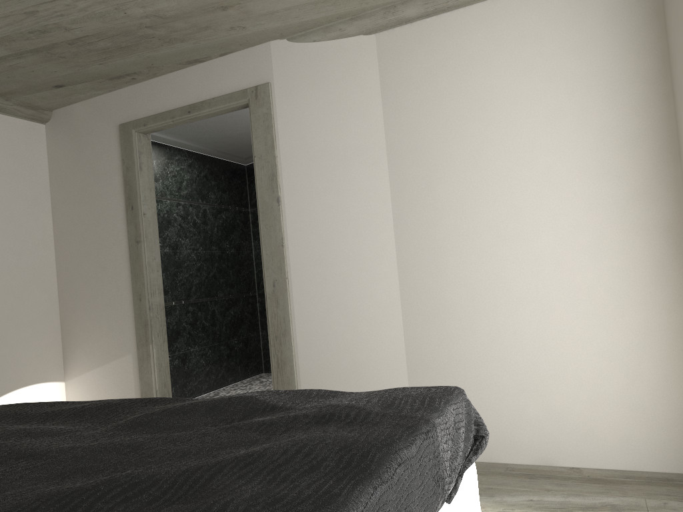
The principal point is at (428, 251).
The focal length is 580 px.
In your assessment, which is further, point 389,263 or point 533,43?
point 389,263

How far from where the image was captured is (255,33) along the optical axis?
3772mm

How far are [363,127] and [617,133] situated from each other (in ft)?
5.14

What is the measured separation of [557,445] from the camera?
10.7 feet

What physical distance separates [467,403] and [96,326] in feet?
13.1

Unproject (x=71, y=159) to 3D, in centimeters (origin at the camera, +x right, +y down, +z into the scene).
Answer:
(-294, -76, 479)

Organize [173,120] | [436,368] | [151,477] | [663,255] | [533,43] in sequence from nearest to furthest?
1. [151,477]
2. [663,255]
3. [533,43]
4. [436,368]
5. [173,120]

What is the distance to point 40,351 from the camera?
15.3ft

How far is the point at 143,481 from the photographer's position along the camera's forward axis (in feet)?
3.79

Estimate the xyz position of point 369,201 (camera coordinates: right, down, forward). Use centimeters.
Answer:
(-38, -32, 372)

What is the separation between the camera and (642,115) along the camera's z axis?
304cm

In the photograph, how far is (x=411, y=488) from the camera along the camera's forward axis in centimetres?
125

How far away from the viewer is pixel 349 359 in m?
3.75

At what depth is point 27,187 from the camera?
4.72 meters

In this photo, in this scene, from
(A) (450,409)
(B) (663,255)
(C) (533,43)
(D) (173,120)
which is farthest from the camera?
(D) (173,120)

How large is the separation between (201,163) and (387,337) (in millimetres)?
4363

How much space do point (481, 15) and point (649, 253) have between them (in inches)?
65.7

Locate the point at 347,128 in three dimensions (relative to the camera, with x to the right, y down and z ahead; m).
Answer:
(-0.52, -0.80, 3.76)

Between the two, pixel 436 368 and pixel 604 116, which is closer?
pixel 604 116

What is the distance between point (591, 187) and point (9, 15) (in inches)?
132

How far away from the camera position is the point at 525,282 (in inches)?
131

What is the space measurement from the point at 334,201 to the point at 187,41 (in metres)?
1.41

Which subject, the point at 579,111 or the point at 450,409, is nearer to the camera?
the point at 450,409
